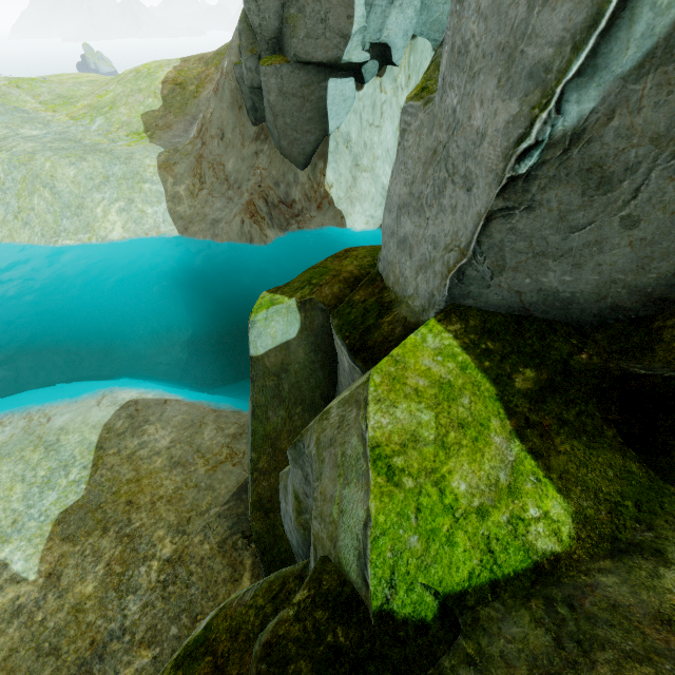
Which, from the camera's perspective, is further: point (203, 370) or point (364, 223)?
point (364, 223)

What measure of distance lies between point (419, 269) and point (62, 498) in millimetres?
11534

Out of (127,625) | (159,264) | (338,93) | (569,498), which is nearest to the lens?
(569,498)

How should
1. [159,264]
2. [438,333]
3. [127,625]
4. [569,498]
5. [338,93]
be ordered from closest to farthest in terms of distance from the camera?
1. [569,498]
2. [438,333]
3. [127,625]
4. [338,93]
5. [159,264]

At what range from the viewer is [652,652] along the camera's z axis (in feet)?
5.80

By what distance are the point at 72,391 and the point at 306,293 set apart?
1154 cm

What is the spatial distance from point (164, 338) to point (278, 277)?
7.94 metres

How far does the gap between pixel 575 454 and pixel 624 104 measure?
2624 mm

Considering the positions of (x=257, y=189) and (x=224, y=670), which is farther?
(x=257, y=189)

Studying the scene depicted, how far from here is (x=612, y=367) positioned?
124 inches

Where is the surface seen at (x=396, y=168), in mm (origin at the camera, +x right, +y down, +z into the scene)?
(979, -2831, 5645)

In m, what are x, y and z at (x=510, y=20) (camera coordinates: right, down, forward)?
(1.36, -2.48, 2.64)

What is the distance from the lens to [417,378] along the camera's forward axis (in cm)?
343

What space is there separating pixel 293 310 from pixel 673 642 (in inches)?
259

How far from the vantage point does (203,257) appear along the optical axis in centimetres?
2128

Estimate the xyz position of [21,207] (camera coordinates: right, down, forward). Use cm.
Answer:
(-1992, -821, 2128)

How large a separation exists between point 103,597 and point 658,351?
11.3 meters

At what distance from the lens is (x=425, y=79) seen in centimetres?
481

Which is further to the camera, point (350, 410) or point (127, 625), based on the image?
point (127, 625)

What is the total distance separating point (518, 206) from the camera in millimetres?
2977

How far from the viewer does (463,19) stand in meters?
3.33

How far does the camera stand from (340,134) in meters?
20.3

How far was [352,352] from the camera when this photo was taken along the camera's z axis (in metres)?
5.20
